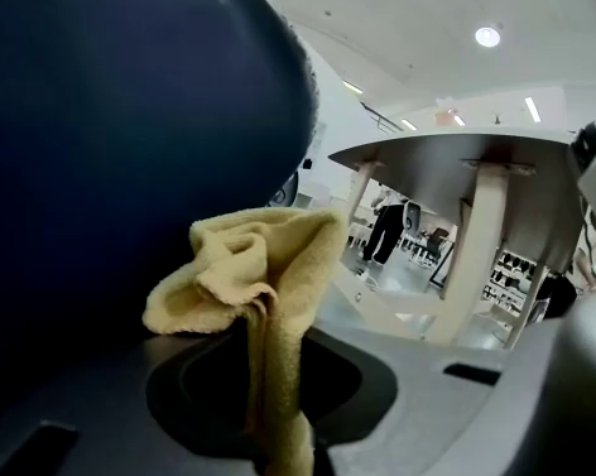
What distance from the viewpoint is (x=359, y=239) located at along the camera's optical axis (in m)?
3.613

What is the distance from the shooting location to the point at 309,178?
11.018 feet

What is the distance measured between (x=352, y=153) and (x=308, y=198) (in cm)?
260.3

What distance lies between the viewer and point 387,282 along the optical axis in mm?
2240

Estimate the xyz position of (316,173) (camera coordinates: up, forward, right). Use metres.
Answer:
(1.171, 3.379, 0.352)

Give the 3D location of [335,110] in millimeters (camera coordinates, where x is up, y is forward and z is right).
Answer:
(2376, 3164, 770)

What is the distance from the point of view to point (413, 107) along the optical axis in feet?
21.028

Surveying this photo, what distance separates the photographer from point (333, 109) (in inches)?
123.78

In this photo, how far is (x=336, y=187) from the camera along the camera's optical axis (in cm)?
369.5

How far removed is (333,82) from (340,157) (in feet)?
12.207

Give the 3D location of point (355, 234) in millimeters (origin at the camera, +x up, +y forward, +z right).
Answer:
(65, 3587, 1083)

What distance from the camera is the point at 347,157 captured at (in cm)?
49.8

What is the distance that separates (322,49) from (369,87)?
2737mm

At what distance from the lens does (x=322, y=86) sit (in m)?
2.934

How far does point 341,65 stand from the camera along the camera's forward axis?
234.14 inches

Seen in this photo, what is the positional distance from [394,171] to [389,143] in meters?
0.177
